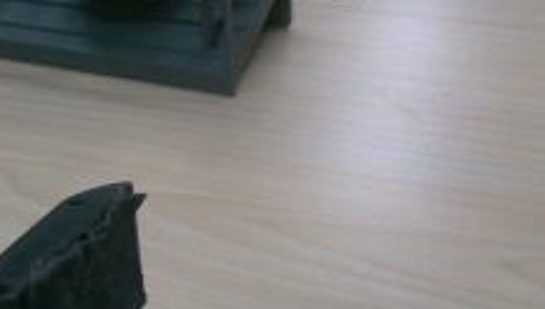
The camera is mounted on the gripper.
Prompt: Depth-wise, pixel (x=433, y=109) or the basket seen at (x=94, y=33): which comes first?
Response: pixel (x=433, y=109)

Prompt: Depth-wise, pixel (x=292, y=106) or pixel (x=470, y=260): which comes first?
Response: pixel (x=470, y=260)

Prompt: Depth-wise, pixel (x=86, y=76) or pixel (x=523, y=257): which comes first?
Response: pixel (x=523, y=257)

